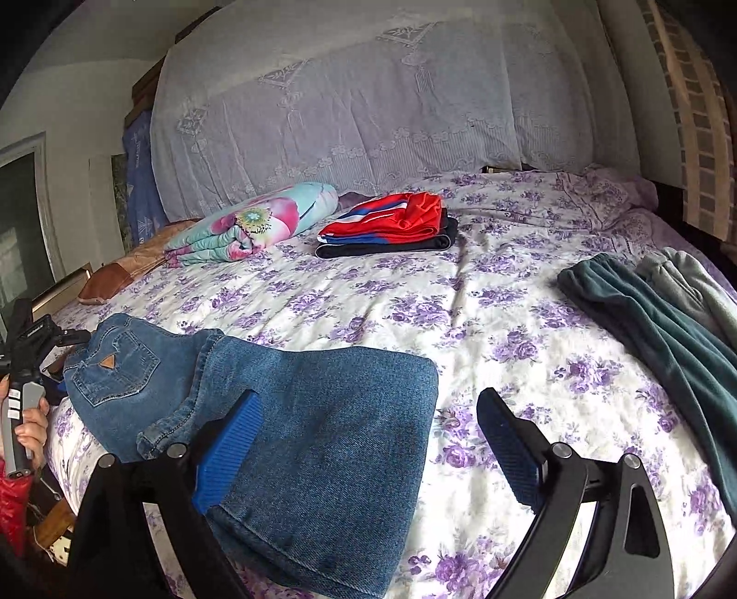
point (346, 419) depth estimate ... 14cm.
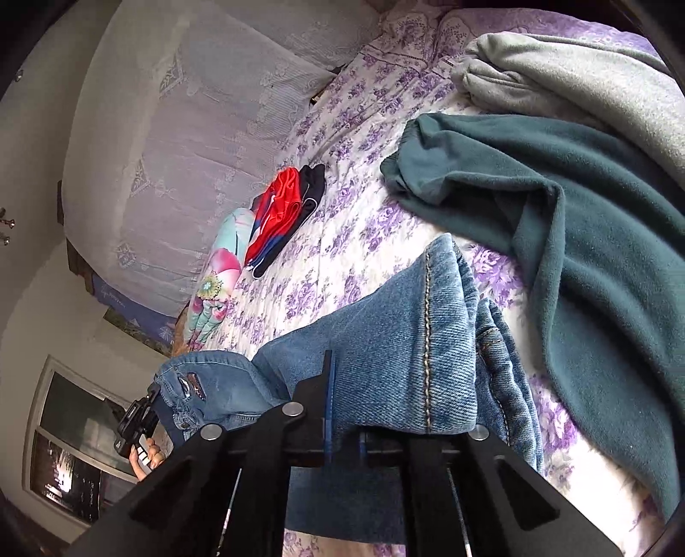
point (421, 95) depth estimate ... 36cm.
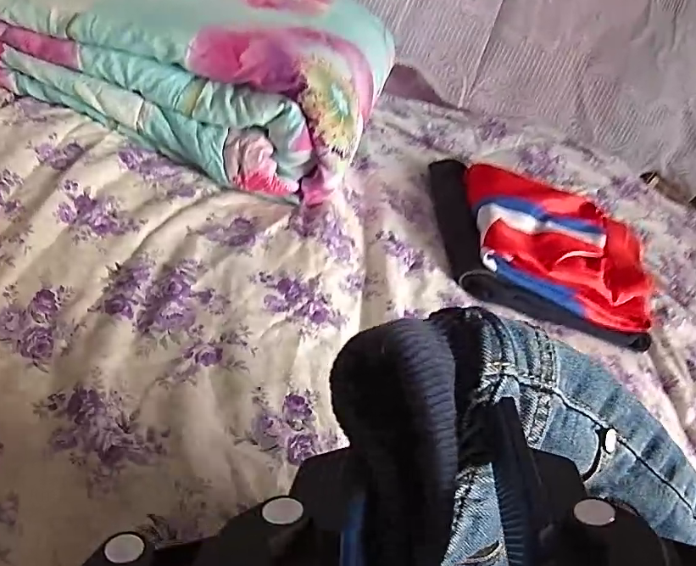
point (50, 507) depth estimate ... 17cm.
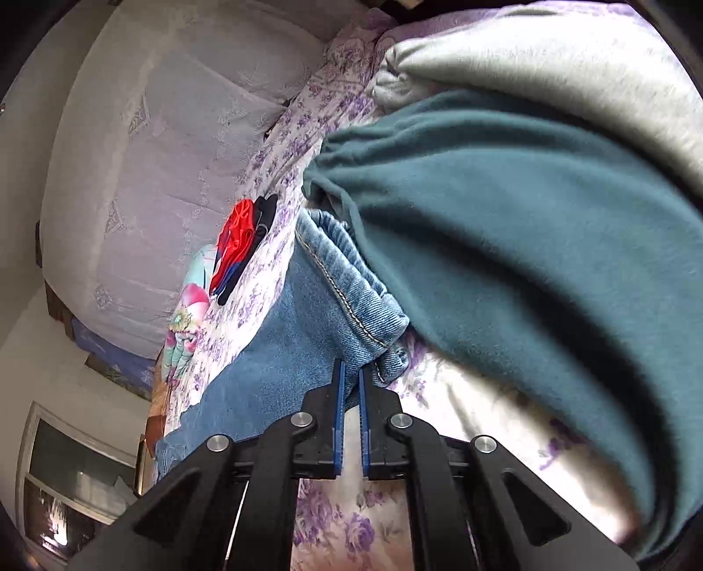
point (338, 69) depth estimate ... 52cm.
